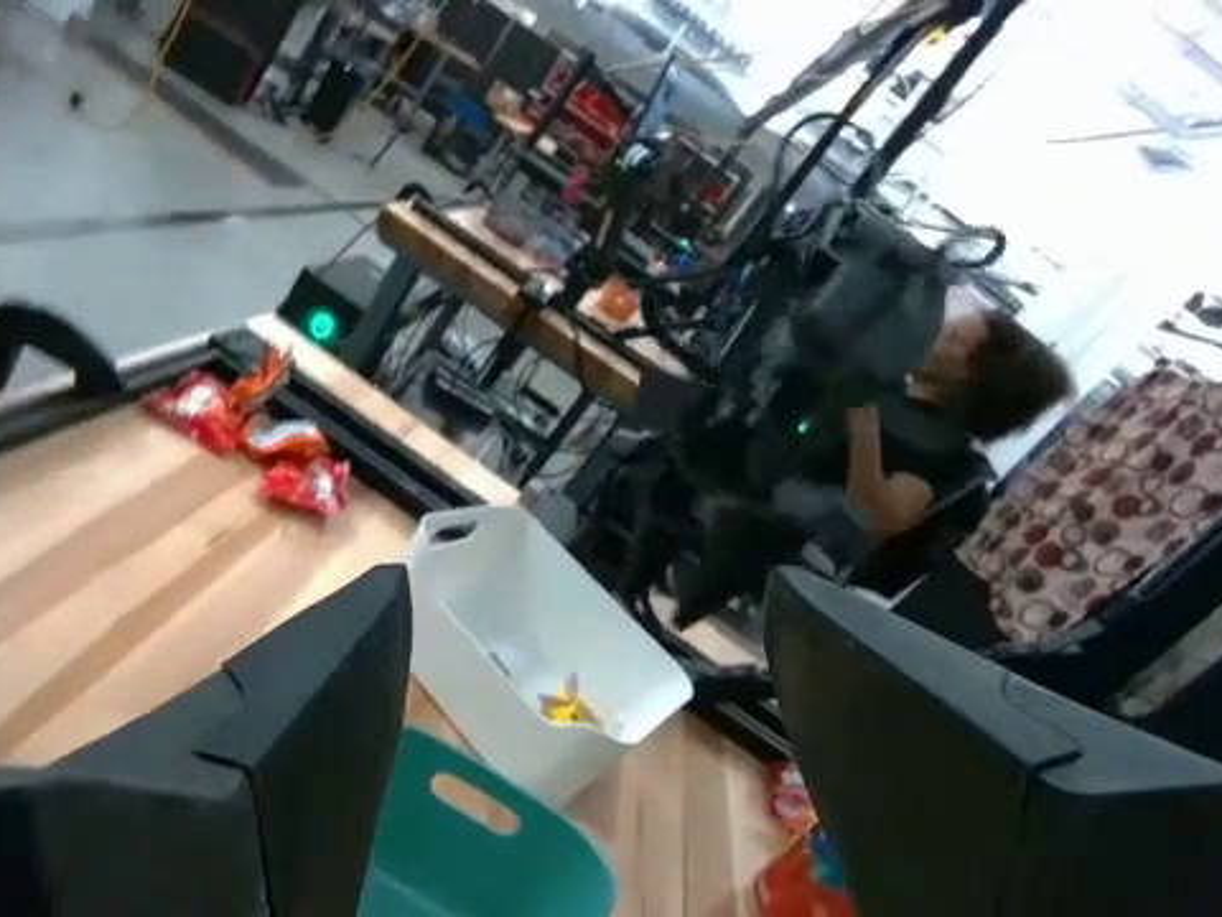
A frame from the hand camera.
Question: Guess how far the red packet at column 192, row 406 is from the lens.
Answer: The image puts the red packet at column 192, row 406 at a depth of 63 centimetres.

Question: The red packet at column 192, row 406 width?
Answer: Edge to edge, the red packet at column 192, row 406 spans 7 centimetres.

